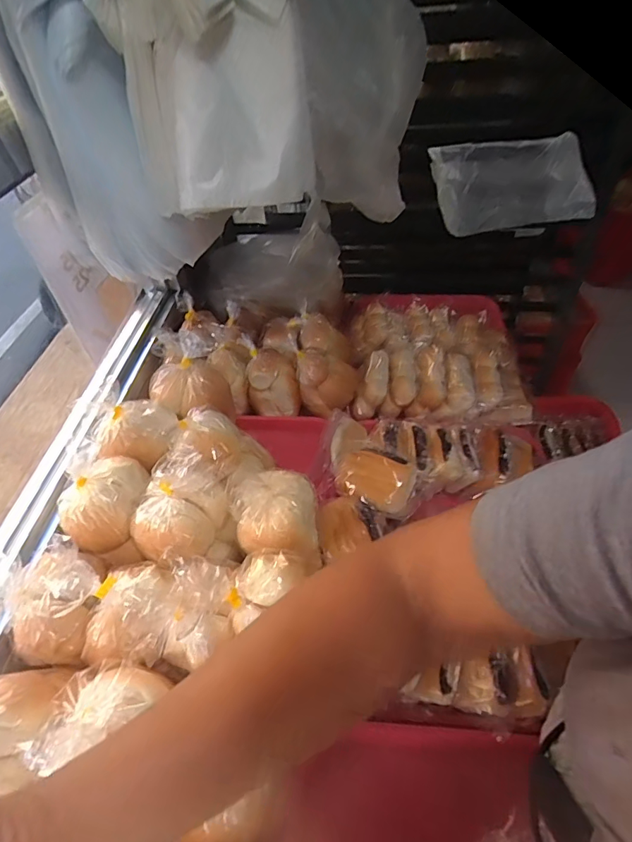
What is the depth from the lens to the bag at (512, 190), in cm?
83.9
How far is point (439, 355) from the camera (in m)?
0.787
